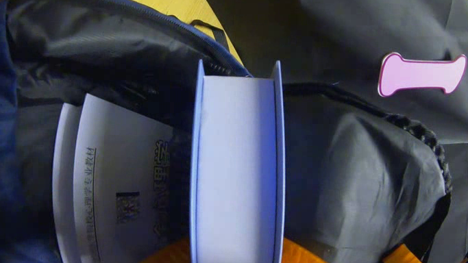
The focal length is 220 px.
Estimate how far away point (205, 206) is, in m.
0.094
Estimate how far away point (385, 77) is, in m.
0.419
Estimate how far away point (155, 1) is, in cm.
22.2
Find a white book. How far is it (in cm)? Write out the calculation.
Pixel: (237, 180)
Opposite edges: (191, 207), (283, 208)
Apparent size = √((283 − 191)² + (208 − 207)²) = 92 px
Physical size ≈ 4.2 cm
Distance = focal length × physical size ÷ apparent size = 220 × 4.2 ÷ 92 = 10.0 cm
